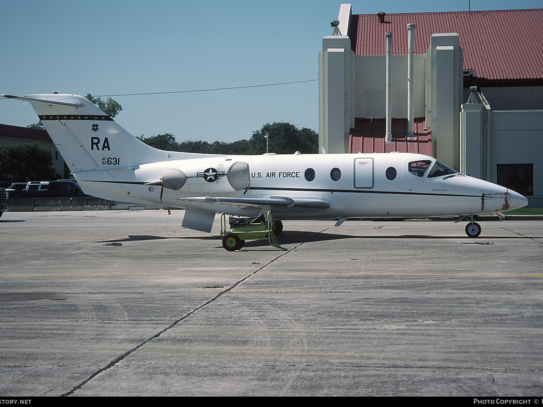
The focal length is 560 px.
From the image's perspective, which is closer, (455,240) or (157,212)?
(455,240)

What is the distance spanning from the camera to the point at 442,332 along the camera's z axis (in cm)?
652

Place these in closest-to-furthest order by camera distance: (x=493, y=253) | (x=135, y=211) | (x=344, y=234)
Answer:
(x=493, y=253) → (x=344, y=234) → (x=135, y=211)

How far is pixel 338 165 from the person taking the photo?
18.3m

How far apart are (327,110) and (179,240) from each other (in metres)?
17.8

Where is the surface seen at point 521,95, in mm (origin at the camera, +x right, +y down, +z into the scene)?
(15949, -6872, 35751)

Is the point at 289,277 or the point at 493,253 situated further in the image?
the point at 493,253

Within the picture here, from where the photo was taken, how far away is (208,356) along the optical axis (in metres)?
5.72

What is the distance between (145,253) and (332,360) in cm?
1021

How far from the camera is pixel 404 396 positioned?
459 centimetres

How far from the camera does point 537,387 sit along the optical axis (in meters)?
4.76

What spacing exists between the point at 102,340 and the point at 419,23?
4038 centimetres

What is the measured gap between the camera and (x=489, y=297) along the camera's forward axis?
8404 millimetres

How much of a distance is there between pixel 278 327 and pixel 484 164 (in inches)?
1097

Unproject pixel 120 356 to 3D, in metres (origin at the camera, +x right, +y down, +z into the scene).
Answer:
(-1.54, 1.56, 5.74)

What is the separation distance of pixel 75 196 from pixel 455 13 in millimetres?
32249

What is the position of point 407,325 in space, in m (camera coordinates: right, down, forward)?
(1.66, 1.49, 6.85)

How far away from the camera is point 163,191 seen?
61.8ft

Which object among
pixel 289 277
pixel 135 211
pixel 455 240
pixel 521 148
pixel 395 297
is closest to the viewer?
pixel 395 297

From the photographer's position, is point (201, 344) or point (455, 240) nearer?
point (201, 344)

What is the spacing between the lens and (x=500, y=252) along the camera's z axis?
45.9ft

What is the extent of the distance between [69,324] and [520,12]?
42679 millimetres

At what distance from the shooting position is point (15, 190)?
46.1 meters
